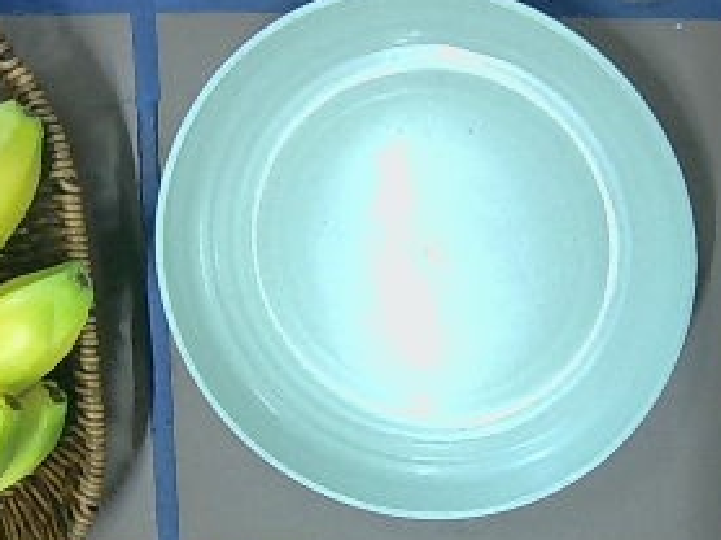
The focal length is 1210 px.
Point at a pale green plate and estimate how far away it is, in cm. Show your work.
Pixel: (429, 250)
Edge pixels: (164, 185), (692, 318)
Span in pixels = √((692 − 164)² + (318 − 185)²) = 544 px
True span ≈ 19.7 cm
Distance from the camera = focal length × true span / span in pixels = 1210 × 19.7 / 544 = 43.8 cm
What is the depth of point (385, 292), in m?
0.460
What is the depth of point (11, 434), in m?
0.430
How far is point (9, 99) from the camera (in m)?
0.423
